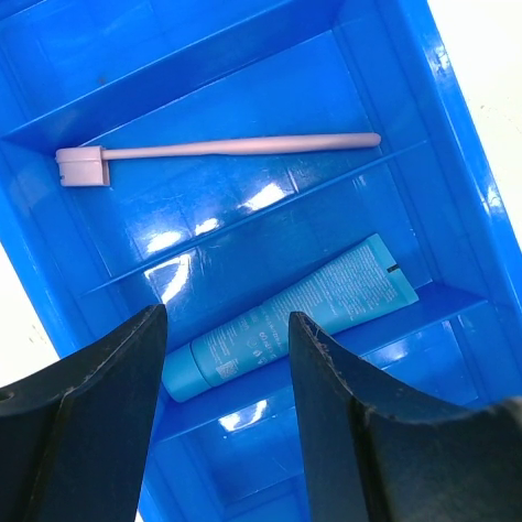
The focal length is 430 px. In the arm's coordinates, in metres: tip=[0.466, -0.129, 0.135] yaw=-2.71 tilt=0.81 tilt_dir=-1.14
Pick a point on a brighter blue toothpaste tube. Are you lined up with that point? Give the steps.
Brighter blue toothpaste tube: pixel (360, 286)
Going straight down, the gripper lands at: (233, 283)
Error right in the picture ≈ 0.073 m
Error up in the picture ≈ 0.001 m
Picture right, in the arm's axes = (cos(yaw), sin(yaw)) = (cos(-2.71), sin(-2.71)) = (-0.908, -0.418)
Picture up, in the arm's axes = (-sin(yaw), cos(yaw)) = (0.418, -0.908)
Move = error right × picture right + error up × picture up = 0.073 × (-0.908, -0.418) + 0.001 × (0.418, -0.908) = (-0.066, -0.031) m
Goal = tip + move = (0.466, -0.129) + (-0.066, -0.031) = (0.400, -0.160) m
Length of the move = √((-0.066)² + (-0.031)²) = 0.073 m
Lined up (within 0.02 m)? 0.073 ≥ 0.02, so no
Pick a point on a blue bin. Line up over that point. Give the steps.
Blue bin: pixel (25, 77)
Going straight down, the gripper lands at: (233, 283)
Error right in the picture ≈ -0.121 m
Error up in the picture ≈ 0.119 m
Picture right, in the arm's axes = (cos(yaw), sin(yaw)) = (cos(-2.71), sin(-2.71)) = (-0.908, -0.418)
Picture up, in the arm's axes = (-sin(yaw), cos(yaw)) = (0.418, -0.908)
Move = error right × picture right + error up × picture up = -0.121 × (-0.908, -0.418) + 0.119 × (0.418, -0.908) = (0.160, -0.057) m
Goal = tip + move = (0.466, -0.129) + (0.160, -0.057) = (0.626, -0.186) m
Length of the move = √(0.160² + (-0.057)²) = 0.170 m
Lined up before the move (within 0.02 m)? 0.170 ≥ 0.02, so no
